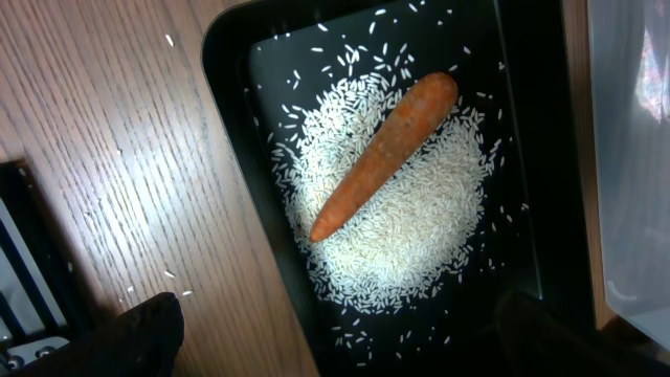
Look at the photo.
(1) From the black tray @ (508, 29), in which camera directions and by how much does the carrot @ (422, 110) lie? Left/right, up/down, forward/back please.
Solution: Left: 5.9 cm, down: 5.5 cm, back: 1.8 cm.
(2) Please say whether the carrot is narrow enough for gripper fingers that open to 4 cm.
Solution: Yep.
